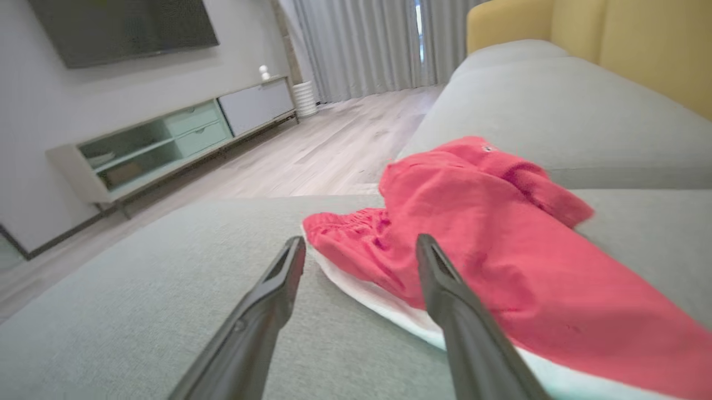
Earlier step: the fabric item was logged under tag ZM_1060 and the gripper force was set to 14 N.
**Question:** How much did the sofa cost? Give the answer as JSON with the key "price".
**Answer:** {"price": "cannot tell from the photo"}

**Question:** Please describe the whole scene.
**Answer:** A two-finger gripper is over a grey upholstered seat, with a crumpled pinkish-red and white cloth item lying on it. Behind it are more grey seating with a yellow back, a wooden floor and grey curtains. On the left, a long, low cabinet stands against the wall below a mounted screen.

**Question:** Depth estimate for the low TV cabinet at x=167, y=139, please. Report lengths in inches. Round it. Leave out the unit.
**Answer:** 72

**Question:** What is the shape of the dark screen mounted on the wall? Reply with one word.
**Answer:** Rectangular

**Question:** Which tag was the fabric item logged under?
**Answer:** The fabric item was logged under tag ZM_1060.

